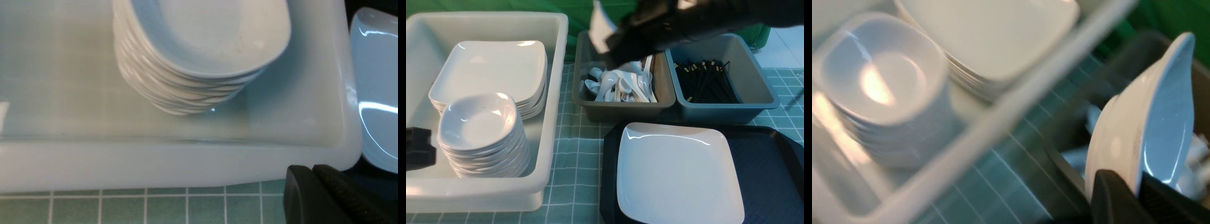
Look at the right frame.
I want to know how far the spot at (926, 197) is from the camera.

About 25.4 centimeters.

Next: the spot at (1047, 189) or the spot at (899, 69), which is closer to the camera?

The spot at (899, 69).

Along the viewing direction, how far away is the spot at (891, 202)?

About 24.8 centimeters.

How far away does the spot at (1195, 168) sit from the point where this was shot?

About 41.6 centimeters.

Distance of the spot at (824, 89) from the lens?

About 27.9 centimeters.

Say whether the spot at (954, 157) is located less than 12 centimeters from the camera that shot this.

No.

